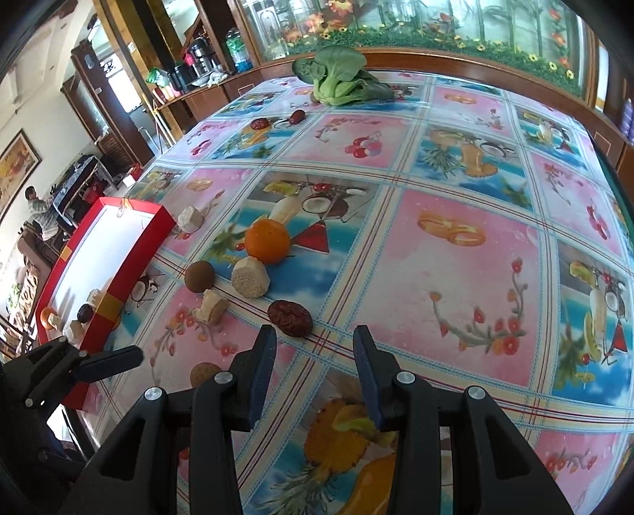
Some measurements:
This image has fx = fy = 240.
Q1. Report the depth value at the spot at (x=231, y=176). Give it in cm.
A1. 26.4 centimeters

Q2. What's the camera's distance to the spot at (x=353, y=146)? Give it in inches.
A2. 9.4 inches

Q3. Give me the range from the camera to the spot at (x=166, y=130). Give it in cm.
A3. 159.3 centimeters

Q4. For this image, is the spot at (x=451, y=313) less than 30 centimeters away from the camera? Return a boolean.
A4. true

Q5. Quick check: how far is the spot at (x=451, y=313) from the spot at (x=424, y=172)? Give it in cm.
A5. 13.4 centimeters

